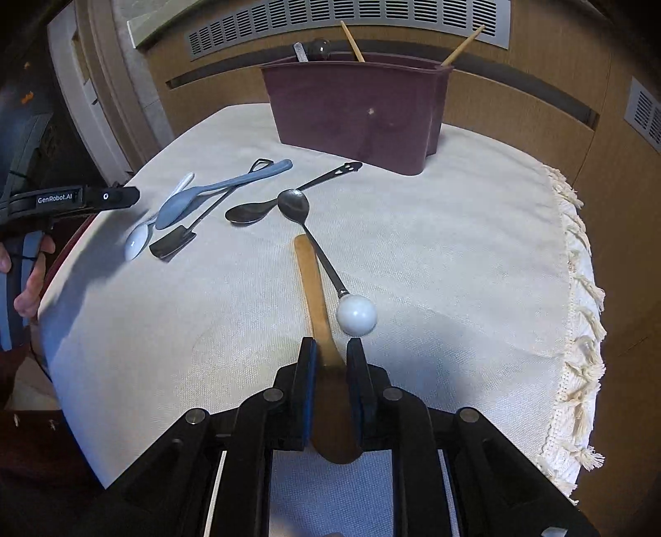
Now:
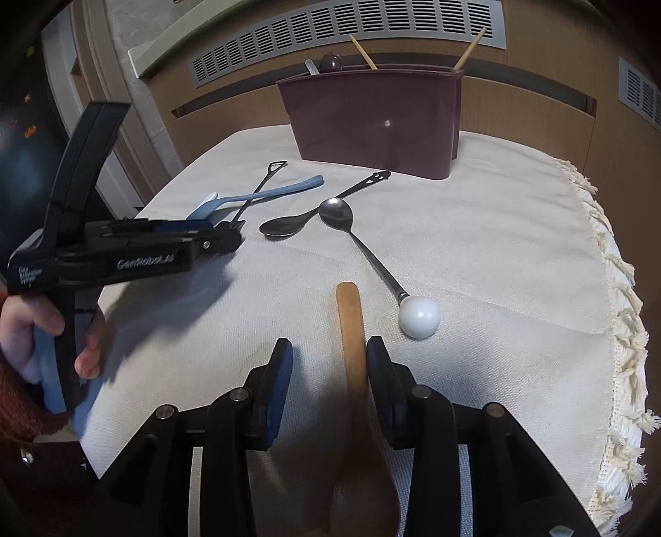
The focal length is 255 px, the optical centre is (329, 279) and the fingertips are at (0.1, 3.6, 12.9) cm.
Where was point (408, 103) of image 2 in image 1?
[387, 97]
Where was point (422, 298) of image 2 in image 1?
[360, 298]
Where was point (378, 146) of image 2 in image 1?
[355, 136]
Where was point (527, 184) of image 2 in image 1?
[505, 189]
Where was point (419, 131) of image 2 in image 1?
[393, 127]
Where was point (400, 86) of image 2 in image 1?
[378, 80]
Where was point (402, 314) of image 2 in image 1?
[339, 311]
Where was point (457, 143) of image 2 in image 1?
[436, 140]
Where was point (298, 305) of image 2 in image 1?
[248, 290]
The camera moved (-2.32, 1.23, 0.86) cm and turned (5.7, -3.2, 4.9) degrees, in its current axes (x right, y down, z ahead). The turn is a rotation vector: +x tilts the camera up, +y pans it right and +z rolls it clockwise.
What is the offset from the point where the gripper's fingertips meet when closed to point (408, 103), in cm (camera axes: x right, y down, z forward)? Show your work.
In image 1: (387, 97)
Lens distortion: too large to triangulate
Estimated depth ≈ 16.5 cm
Right of the camera ≈ 6.5 cm
Down from the camera ≈ -14.5 cm
From the fingertips = (right, down, depth) - fingertips = (6.5, -14.5, 16.5) - (0.1, 3.6, 12.9) = (6.4, -18.1, 3.6) cm
If I closed now, would that point be between the fingertips? no
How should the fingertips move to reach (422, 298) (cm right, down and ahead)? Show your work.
In image 1: (360, 298)
Lens distortion: too large to triangulate
Estimated depth ≈ 12.3 cm
Right of the camera ≈ 4.7 cm
Down from the camera ≈ 1.0 cm
From the fingertips = (right, down, depth) - fingertips = (4.7, 1.0, 12.3) - (0.1, 3.6, 12.9) = (4.6, -2.6, -0.6) cm
If I closed now, would that point be between the fingertips? no
